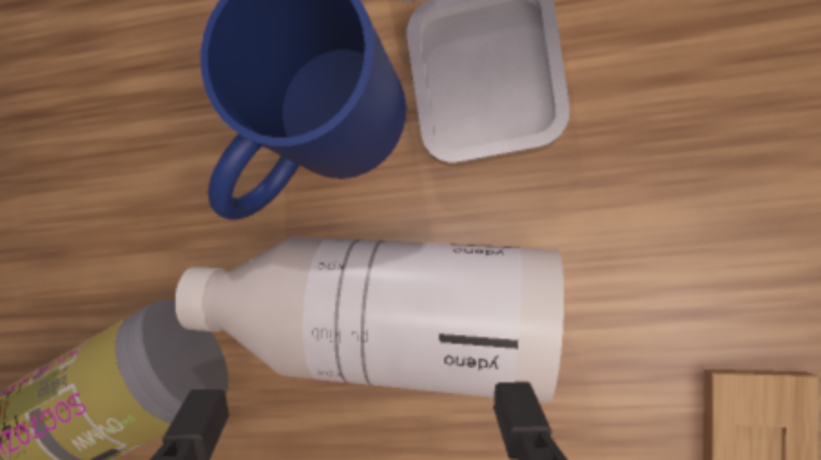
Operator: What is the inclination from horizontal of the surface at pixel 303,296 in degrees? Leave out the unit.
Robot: 14
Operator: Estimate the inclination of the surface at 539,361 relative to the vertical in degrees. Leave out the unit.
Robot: 71
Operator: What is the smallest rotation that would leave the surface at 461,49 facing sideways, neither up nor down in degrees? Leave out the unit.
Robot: 90
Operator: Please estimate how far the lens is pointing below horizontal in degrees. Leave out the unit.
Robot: 81
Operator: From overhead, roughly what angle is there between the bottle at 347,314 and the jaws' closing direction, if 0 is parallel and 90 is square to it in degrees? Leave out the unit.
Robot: 5
